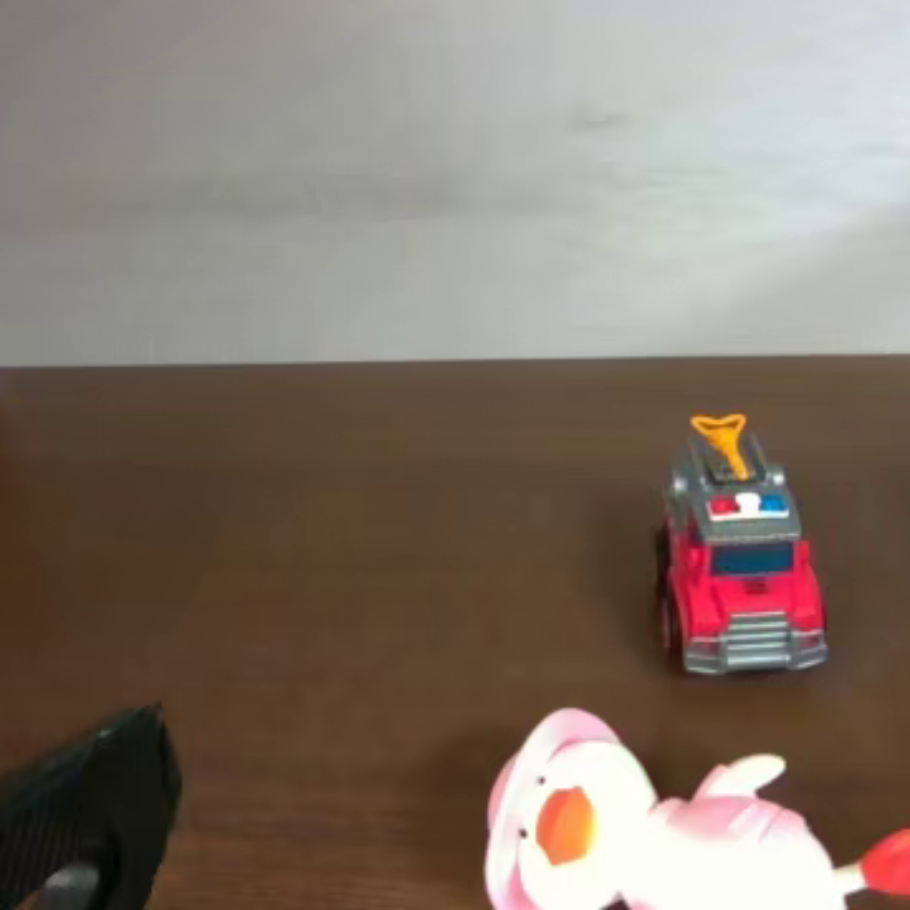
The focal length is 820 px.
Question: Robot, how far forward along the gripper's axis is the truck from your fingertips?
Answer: 7.9in

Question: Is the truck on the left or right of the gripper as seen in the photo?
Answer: Right

